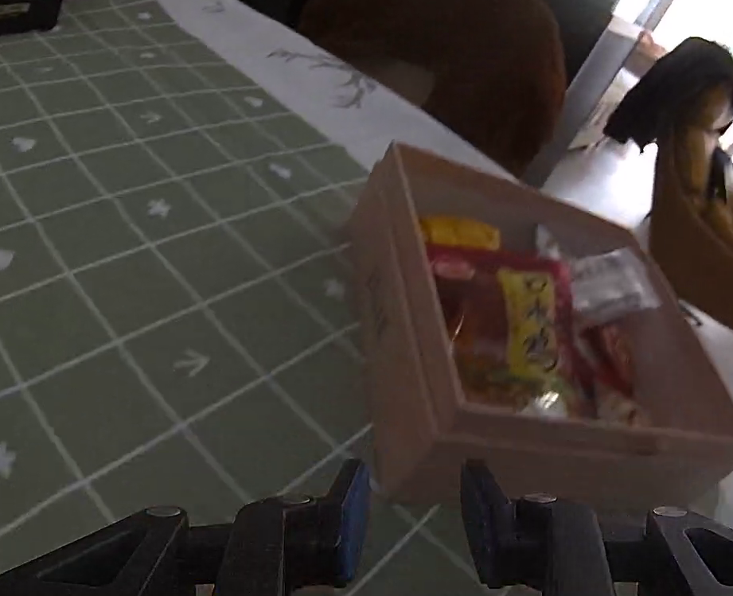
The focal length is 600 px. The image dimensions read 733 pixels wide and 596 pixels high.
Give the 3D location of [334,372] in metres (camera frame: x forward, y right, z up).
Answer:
(0.293, -0.016, -0.037)

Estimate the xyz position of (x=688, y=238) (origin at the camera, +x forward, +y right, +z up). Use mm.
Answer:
(1729, 1039, 206)

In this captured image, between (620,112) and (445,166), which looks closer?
(445,166)

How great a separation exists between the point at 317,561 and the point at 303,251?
0.884ft

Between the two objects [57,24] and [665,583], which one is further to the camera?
[57,24]

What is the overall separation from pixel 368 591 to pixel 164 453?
9.8 cm

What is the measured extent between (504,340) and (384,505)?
0.352 feet

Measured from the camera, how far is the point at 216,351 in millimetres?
274

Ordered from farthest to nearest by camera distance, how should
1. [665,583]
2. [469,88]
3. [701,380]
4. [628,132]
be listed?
[628,132], [469,88], [701,380], [665,583]

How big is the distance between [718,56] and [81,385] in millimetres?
2017

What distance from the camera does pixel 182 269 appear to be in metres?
0.303

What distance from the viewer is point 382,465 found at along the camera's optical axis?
257 millimetres

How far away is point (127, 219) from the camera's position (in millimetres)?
314

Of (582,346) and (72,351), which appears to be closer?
(72,351)

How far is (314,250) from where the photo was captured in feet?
1.169

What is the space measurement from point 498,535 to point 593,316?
265 millimetres

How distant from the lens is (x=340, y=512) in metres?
0.102

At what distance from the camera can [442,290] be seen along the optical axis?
0.308 m

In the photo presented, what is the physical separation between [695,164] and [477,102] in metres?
1.186

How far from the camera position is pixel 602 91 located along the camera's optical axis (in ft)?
7.110

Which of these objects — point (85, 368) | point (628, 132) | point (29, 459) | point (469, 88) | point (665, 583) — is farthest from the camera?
point (628, 132)

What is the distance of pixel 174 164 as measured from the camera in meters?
0.367

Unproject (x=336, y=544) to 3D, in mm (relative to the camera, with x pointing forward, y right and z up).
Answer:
(92, -5, -40)
